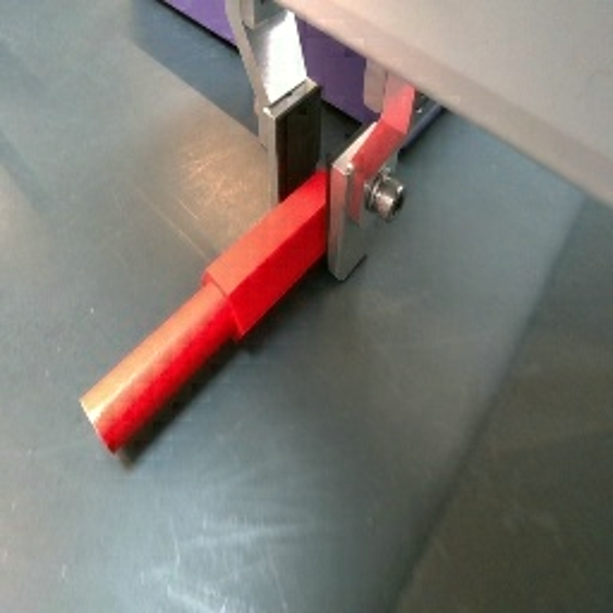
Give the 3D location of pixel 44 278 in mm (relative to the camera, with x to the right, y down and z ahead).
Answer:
(-98, -8, 142)

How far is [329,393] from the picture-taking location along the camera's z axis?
122 millimetres

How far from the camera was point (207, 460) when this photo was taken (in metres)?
0.111

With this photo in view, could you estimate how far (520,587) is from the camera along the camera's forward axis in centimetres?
7.4

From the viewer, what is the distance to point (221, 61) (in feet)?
0.720

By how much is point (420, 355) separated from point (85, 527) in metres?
0.109

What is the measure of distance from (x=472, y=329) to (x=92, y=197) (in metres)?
0.162

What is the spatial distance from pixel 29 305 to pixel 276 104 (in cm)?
10.5

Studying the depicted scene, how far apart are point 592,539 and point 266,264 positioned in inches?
3.95

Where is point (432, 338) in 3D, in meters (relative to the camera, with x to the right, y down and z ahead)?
(0.047, 0.009, 0.132)

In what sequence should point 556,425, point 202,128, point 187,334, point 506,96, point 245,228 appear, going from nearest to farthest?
1. point 506,96
2. point 556,425
3. point 187,334
4. point 245,228
5. point 202,128

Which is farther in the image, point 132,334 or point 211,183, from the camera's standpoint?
point 211,183

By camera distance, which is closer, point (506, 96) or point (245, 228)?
point (506, 96)

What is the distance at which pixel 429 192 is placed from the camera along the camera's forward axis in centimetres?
16.8

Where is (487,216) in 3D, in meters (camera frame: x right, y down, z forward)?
(0.081, -0.029, 0.161)

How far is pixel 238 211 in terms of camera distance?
16.0cm

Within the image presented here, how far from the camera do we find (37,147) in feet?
0.590

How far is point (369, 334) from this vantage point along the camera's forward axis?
133 mm

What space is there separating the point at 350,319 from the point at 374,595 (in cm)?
6.6

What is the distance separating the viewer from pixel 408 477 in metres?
0.110

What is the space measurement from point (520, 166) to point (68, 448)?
205mm

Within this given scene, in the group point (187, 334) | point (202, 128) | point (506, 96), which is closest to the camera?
point (506, 96)

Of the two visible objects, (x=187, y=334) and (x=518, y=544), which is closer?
(x=518, y=544)
